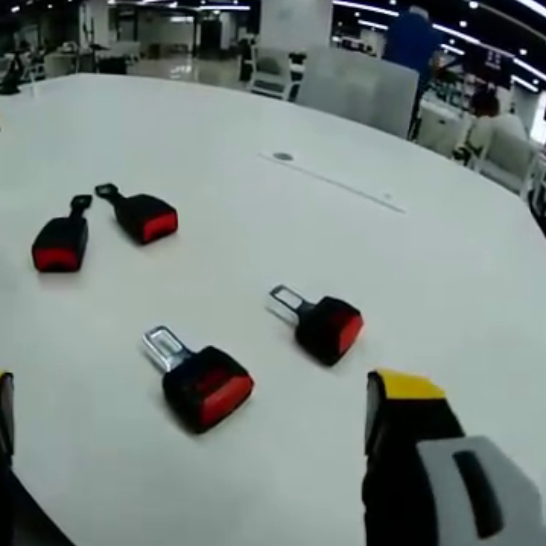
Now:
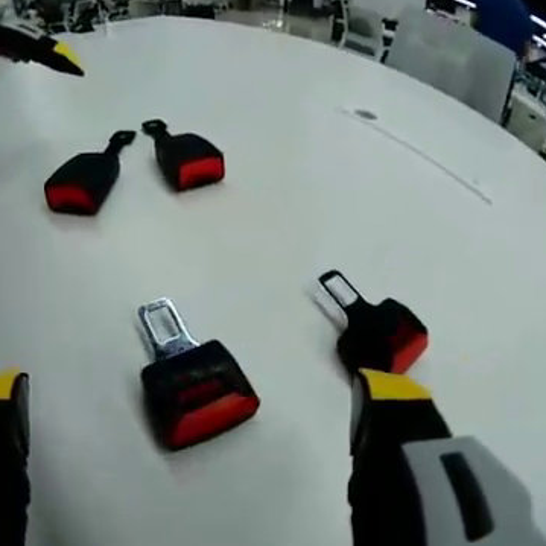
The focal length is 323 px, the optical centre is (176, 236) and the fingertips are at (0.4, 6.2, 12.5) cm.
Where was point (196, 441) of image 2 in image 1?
[218, 420]
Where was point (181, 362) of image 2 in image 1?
[191, 364]
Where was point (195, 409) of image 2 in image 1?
[211, 395]
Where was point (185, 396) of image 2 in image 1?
[201, 386]
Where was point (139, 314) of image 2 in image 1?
[144, 338]
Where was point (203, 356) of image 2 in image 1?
[205, 357]
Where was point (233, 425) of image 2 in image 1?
[239, 402]
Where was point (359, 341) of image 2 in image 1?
[311, 328]
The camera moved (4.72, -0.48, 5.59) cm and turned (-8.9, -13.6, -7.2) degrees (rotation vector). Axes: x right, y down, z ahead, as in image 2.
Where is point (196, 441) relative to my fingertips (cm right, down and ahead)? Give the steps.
Match in image 1: (218, 420)
Lens distortion: significant, but it mostly cancels in the depth
With the camera's turn undone = (218, 420) rotated by (8.9, 13.6, 7.2) degrees = (273, 374)
Disparity in x = 273 - 196 = 77 px
Pixels from centre = 273 - 176 = 97 px
Depth = (focal length * move right - pixels from centre * move ahead) / disparity = (323 * 4.72 - 97 * 5.59) / 77 = (1524.56 - 542.23) / 77 = 982.33 / 77 = 12.8 cm
Right of the camera ~ 1.0 cm
Down from the camera ~ 9.6 cm
Offset = (right, down, depth) - fingertips = (1.0, 9.6, 12.8) - (0.4, 6.2, 12.5) = (0.6, 3.4, 0.3) cm
Between the fingers? no
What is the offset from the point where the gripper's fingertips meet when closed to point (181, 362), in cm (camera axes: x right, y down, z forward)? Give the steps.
Match in image 1: (191, 364)
Lens distortion: small
With the camera's turn undone = (191, 364) rotated by (8.9, 13.6, 7.2) degrees = (254, 318)
Disparity in x = 254 - 181 = 73 px
Pixels from centre = 254 - 176 = 78 px
Depth = (focal length * move right - pixels from centre * move ahead) / disparity = (323 * 4.72 - 78 * 5.59) / 73 = (1524.56 - 436.02) / 73 = 1088.54 / 73 = 14.9 cm
Right of the camera ~ 0.3 cm
Down from the camera ~ 6.1 cm
Offset = (right, down, depth) - fingertips = (0.3, 6.1, 14.9) - (0.4, 6.2, 12.5) = (-0.1, -0.1, 2.4) cm
Between the fingers? no
